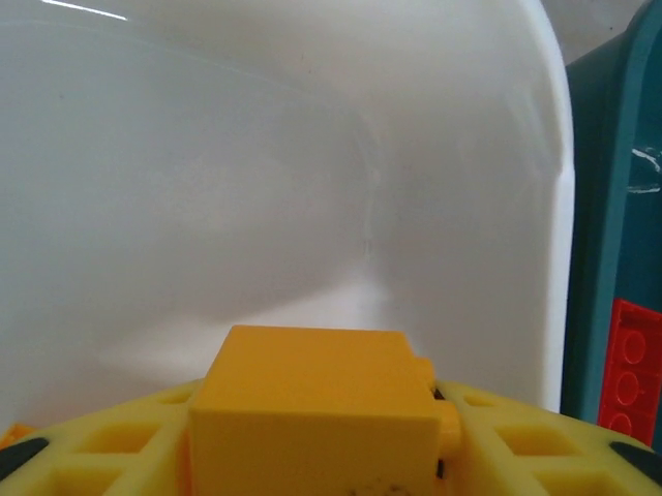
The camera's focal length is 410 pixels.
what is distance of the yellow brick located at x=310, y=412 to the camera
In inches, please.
2 inches
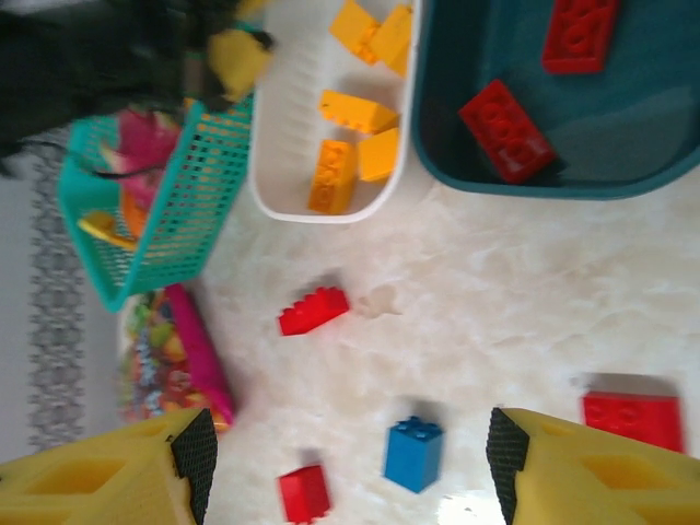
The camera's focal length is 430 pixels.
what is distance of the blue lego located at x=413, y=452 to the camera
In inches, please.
12 inches
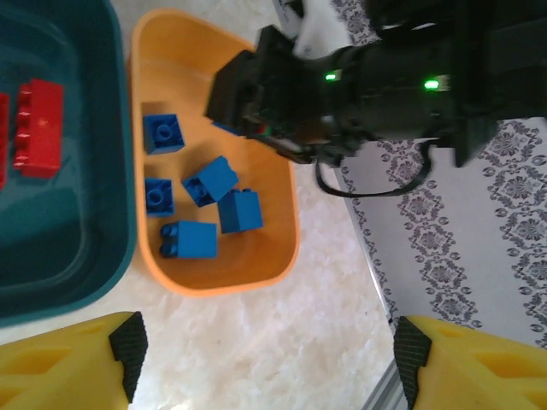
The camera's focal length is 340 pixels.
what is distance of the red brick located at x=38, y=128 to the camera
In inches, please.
9 inches
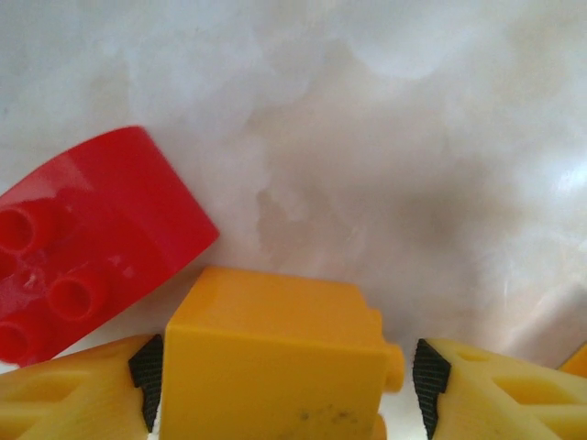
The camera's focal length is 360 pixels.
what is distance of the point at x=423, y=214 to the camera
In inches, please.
3 inches
